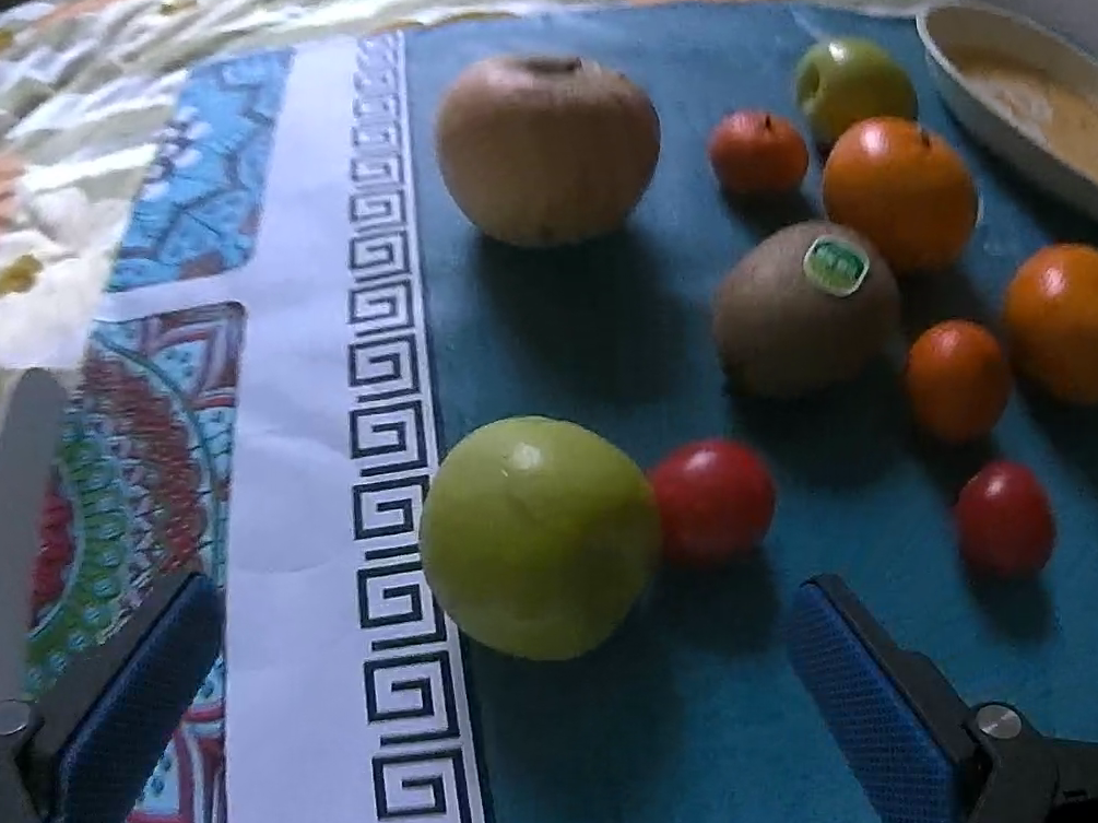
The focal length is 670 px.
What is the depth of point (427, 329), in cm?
21.2
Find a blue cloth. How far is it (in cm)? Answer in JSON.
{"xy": [676, 809], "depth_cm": 12.8}
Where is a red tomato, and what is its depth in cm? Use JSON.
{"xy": [711, 500], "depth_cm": 14.9}
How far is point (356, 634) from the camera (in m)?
0.157
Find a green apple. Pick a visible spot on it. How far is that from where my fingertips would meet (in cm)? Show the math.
Where the fingertips would meet: at (505, 557), depth ≈ 13.1 cm
Green apple: at (540, 536), depth ≈ 12.3 cm
Ahead = object depth − fingertip depth = 12.3 − 13.1 = -0.8 cm
Right of the fingertips ≈ 0.6 cm
Down from the fingertips ≈ -0.6 cm
Total distance = √(ahead² + right² + down²) = √((-0.8)² + 0.6² + (-0.6)²) = 1.2 cm
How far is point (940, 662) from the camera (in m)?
0.139
